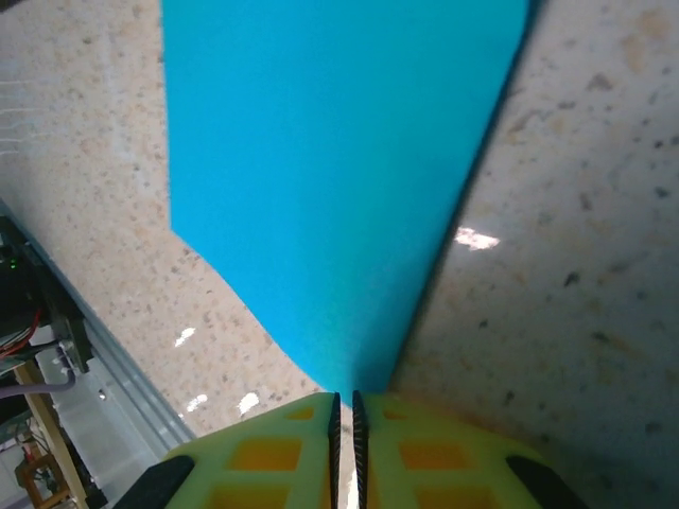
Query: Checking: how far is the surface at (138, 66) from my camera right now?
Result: About 125 mm.
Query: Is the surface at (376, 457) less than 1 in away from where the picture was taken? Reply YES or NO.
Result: NO.
